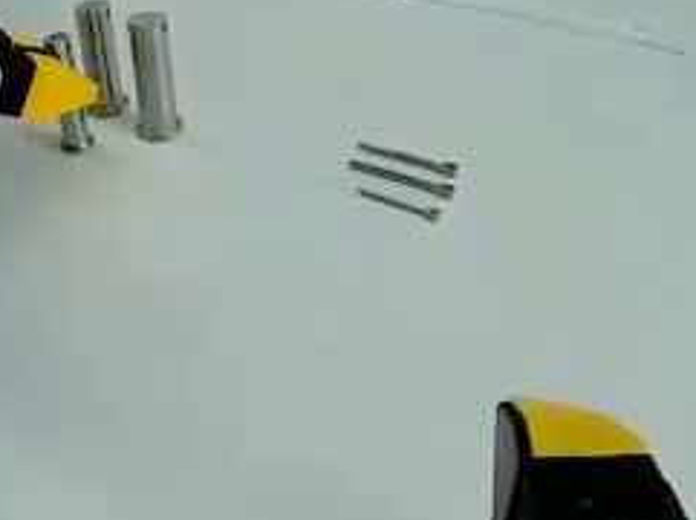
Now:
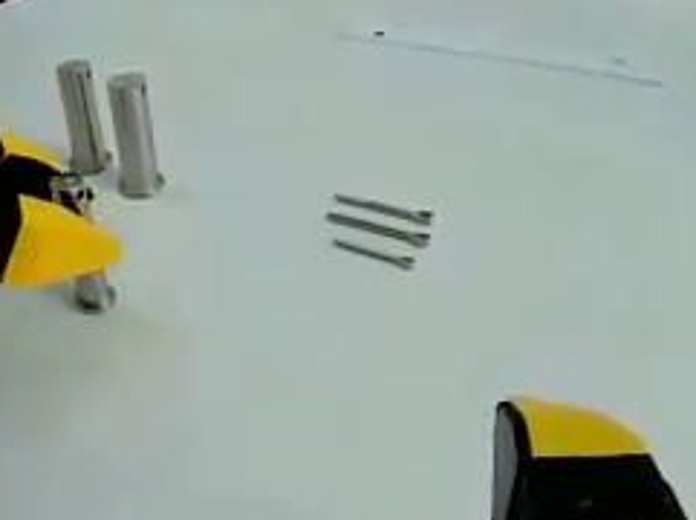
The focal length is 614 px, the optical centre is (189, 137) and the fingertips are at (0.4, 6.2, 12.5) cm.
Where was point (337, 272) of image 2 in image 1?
[358, 221]
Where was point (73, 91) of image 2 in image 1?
[91, 30]
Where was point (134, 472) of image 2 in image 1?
[143, 422]
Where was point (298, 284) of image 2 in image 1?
[318, 233]
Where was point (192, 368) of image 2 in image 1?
[206, 315]
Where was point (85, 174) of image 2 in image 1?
[98, 118]
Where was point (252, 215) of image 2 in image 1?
[272, 161]
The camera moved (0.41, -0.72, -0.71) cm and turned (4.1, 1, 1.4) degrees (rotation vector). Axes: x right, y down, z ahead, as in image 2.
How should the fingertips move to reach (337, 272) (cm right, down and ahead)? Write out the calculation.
Match in image 1: (358, 221)
Lens distortion: too large to triangulate
Depth ≈ 26.0 cm
Right of the camera ≈ 6.5 cm
Down from the camera ≈ 5.9 cm
Offset = (right, down, depth) - fingertips = (6.5, 5.9, 26.0) - (0.4, 6.2, 12.5) = (6.1, -0.3, 13.5) cm
Between the fingers? no
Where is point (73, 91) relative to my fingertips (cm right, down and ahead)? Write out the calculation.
Match in image 1: (91, 30)
Lens distortion: too large to triangulate
Depth ≈ 33.8 cm
Right of the camera = (x - centre x) * depth / focal length = (73 - 189) * 33.8 / 614 = -6.4 cm
Down from the camera = (y - centre y) * depth / focal length = (91 - 137) * 33.8 / 614 = -2.5 cm
Offset = (right, down, depth) - fingertips = (-6.4, -2.5, 33.8) - (0.4, 6.2, 12.5) = (-6.8, -8.7, 21.3) cm
Between the fingers? no
